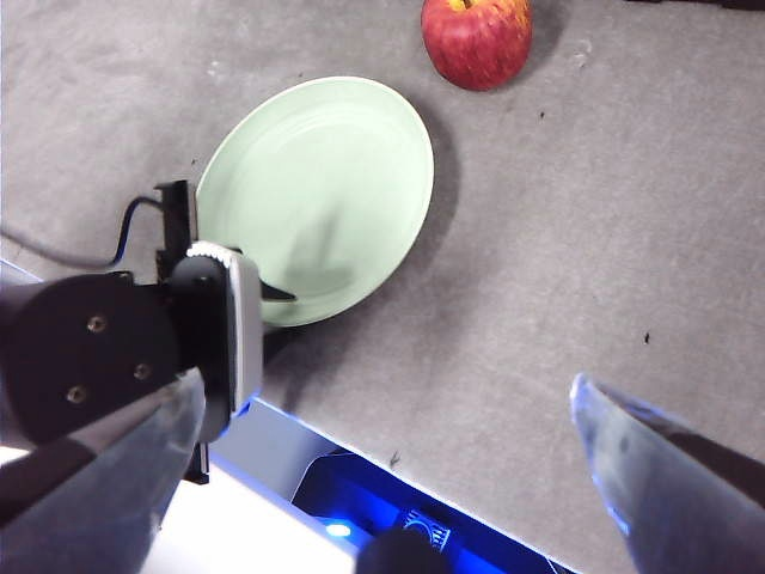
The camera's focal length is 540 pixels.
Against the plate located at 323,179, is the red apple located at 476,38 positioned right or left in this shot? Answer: right
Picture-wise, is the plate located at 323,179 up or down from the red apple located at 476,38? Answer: down
